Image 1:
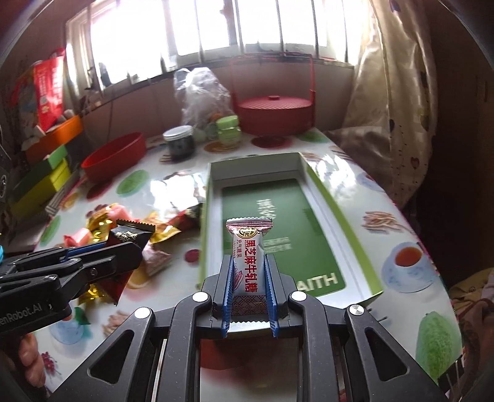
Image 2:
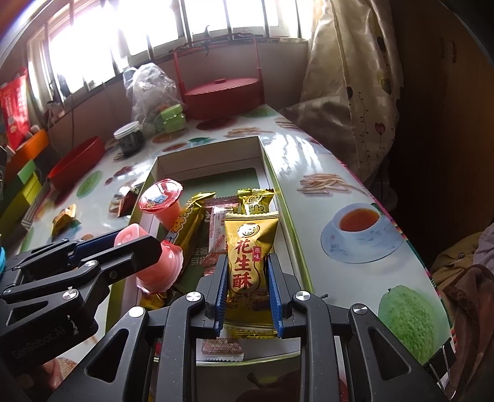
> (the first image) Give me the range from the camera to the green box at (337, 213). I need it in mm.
197mm
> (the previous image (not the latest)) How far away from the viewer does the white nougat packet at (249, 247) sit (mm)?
115mm
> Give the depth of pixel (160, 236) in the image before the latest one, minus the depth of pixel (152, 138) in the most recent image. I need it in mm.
-200mm
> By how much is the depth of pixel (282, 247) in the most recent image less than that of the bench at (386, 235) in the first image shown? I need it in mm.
30mm
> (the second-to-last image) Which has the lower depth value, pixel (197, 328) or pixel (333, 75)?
Pixel (197, 328)
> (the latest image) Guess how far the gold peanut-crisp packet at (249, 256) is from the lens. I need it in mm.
110mm
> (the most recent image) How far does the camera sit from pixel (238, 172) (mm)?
245mm
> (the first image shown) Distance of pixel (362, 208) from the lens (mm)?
232mm
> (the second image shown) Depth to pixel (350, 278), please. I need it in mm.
130mm
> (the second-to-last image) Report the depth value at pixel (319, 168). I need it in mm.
316mm
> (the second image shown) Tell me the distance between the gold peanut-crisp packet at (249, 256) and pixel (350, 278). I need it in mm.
90mm
